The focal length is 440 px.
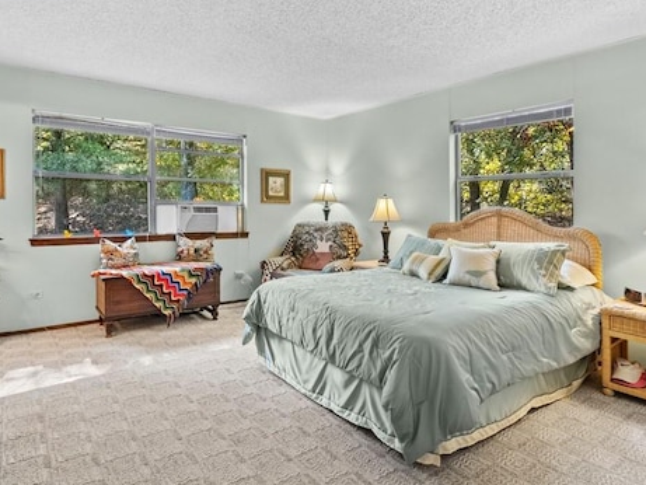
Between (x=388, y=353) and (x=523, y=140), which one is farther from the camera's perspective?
(x=523, y=140)

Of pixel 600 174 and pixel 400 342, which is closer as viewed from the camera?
pixel 400 342

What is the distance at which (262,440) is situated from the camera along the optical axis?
2313mm

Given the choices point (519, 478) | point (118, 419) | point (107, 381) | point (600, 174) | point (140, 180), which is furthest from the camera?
point (140, 180)

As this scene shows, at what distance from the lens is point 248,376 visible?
3180mm

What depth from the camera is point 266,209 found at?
223 inches

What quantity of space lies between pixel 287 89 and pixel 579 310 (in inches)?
131

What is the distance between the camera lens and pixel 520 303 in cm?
281

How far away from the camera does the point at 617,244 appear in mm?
3547

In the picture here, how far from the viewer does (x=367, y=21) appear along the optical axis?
2.97 m

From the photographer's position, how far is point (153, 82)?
4.32 metres

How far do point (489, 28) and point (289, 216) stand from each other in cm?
342

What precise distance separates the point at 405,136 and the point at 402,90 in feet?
1.85

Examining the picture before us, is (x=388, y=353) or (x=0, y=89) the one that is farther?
(x=0, y=89)

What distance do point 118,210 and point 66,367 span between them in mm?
1901

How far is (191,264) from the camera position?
4.60m

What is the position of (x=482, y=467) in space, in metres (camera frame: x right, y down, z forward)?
(0.74, 1.06, 2.15)

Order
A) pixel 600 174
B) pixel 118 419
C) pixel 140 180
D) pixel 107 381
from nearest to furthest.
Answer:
pixel 118 419
pixel 107 381
pixel 600 174
pixel 140 180

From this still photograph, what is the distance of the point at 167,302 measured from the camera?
14.0 ft

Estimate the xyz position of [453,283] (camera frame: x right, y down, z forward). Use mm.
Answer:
(989, 314, 3448)

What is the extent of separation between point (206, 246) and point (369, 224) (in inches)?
81.2

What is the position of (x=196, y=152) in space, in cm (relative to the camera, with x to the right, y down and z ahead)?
(-152, -109, 509)

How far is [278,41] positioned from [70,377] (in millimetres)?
2932
